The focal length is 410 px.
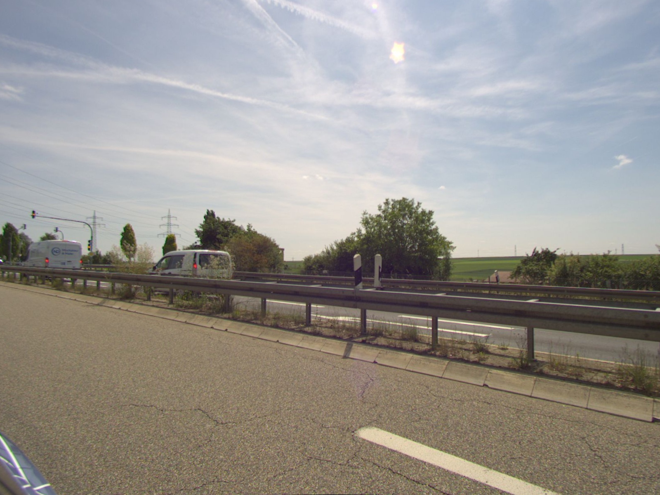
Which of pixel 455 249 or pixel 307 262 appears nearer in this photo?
pixel 455 249

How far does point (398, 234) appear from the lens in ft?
130

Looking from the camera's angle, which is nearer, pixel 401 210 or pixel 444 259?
pixel 444 259

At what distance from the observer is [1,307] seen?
11748 millimetres

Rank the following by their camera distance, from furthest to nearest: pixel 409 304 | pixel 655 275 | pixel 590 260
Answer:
pixel 590 260, pixel 655 275, pixel 409 304

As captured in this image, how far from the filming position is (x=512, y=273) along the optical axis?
48.4 meters

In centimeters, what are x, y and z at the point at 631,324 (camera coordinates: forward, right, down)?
(419, 310, 76)

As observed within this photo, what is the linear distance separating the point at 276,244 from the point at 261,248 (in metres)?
1.35

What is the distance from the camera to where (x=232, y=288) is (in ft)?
29.0

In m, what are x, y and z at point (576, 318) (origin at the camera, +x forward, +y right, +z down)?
(4.52, 2.73, 0.76)

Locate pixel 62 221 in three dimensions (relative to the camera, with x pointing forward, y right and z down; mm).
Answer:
(49704, -31996, -3053)

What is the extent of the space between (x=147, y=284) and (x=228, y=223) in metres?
29.2

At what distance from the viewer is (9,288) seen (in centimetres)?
1923

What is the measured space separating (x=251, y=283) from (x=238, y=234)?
31.4 meters

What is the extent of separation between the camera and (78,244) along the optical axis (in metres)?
25.7

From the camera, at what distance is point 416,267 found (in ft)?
126

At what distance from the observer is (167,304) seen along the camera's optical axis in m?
11.1

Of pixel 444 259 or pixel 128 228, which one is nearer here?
pixel 444 259

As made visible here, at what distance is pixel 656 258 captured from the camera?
81.9ft

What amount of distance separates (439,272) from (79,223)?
4332 cm

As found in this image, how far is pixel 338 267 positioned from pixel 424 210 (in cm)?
1333

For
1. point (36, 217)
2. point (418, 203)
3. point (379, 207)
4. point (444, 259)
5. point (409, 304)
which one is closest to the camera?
point (409, 304)

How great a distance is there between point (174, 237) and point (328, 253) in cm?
3153
